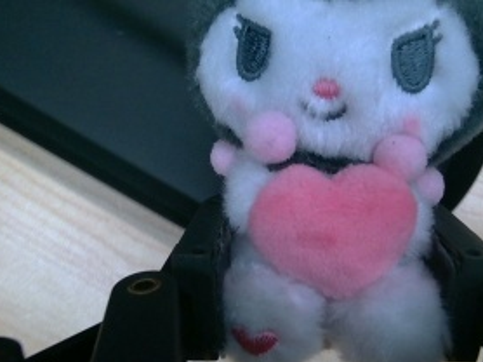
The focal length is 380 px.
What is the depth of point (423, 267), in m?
0.07
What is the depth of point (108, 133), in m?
0.17
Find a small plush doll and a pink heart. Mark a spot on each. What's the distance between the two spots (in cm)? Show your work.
Small plush doll: pixel (348, 86), depth ≈ 6.0 cm
Pink heart: pixel (332, 223), depth ≈ 6.0 cm
Difference in the image plane ≈ 2.2 cm
Depth difference = 6.0 - 6.0 = 0.0 cm
Distance = sqrt(difference in the image plane^2 + depth difference^2) = sqrt(2.2^2 + 0.0^2) = 2.2 cm
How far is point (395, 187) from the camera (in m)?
0.06
